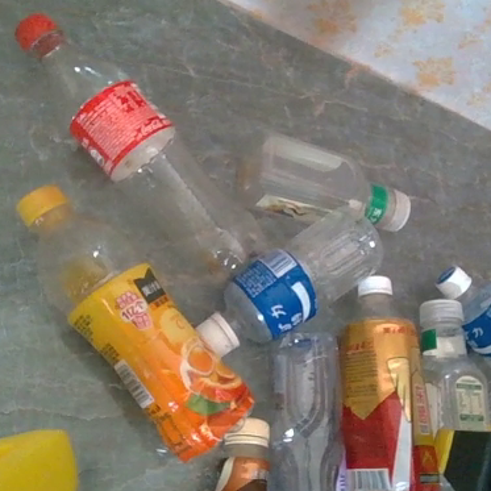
farther item, the orange-capped bottle at column 109, row 295 vs the blue-labelled bottle at column 291, row 282:
the blue-labelled bottle
the orange-capped bottle at column 109, row 295 grip opening:
57 mm
depth to the white cap at column 215, row 329:
381 mm
longest extent of the orange-capped bottle at column 109, row 295:
200 mm
est. distance the orange-capped bottle at column 109, row 295 to the blue-labelled bottle at column 291, row 282:
128 mm
